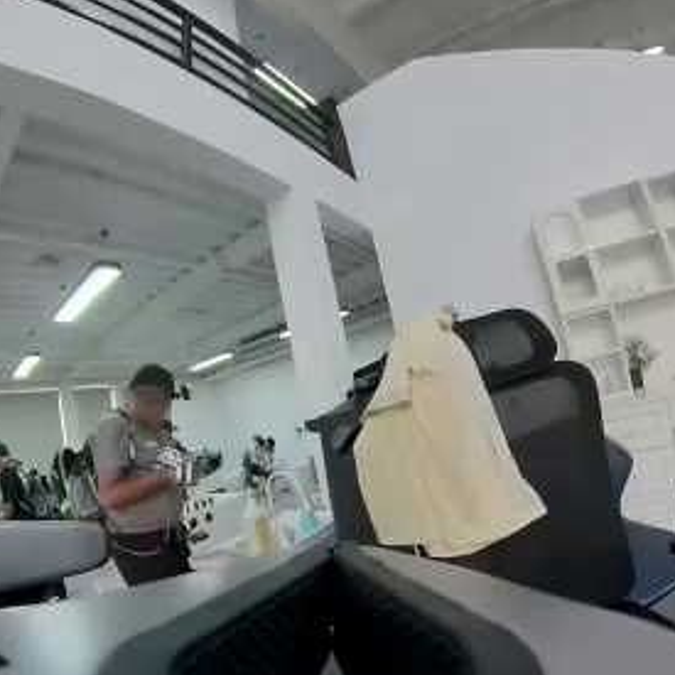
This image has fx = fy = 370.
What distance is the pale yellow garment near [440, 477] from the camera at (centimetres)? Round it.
66 centimetres
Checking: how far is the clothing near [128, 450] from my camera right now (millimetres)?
1400 millimetres
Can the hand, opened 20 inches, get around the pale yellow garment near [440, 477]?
yes
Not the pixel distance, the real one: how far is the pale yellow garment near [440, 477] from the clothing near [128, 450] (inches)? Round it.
51 inches
